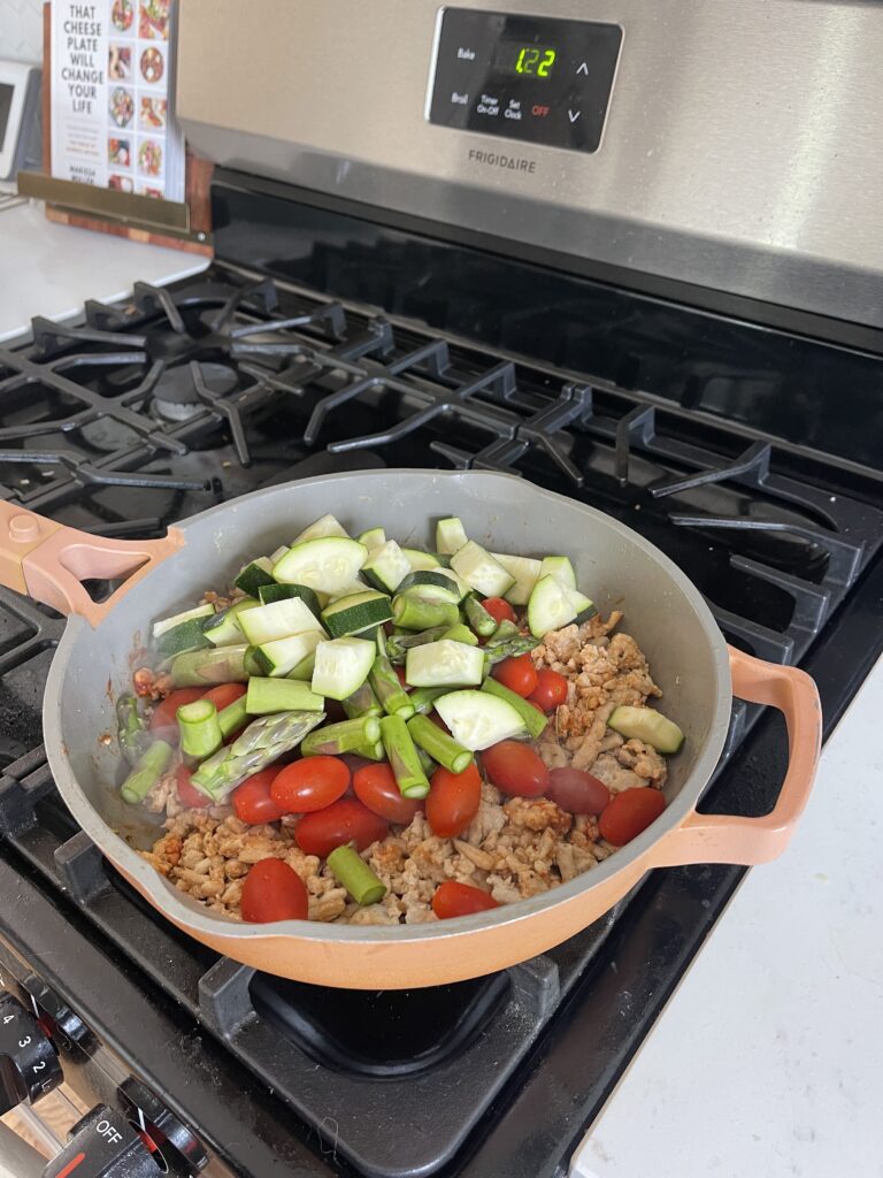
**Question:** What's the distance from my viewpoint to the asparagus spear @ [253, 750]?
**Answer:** Roughly 65.7 cm.

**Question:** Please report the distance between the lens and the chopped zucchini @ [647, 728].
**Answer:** Roughly 68.5 cm.

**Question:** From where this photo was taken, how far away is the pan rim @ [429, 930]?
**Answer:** Roughly 53.5 cm.

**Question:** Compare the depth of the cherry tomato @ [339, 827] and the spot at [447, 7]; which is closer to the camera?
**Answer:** The cherry tomato @ [339, 827].

